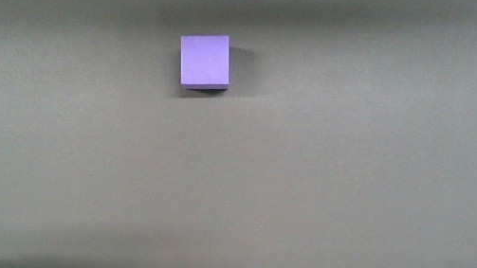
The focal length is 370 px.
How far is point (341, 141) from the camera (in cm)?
52.6
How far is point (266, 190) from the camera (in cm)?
54.1
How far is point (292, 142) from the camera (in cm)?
52.9
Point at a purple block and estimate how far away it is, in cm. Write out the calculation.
Pixel: (205, 54)
Edges: (205, 36), (205, 89)
Size in pixels = 89 - 36 = 53 px
Physical size ≈ 6.5 cm
Distance from the camera = focal length * physical size / size in pixels = 370 * 6.5 / 53 = 45.4 cm
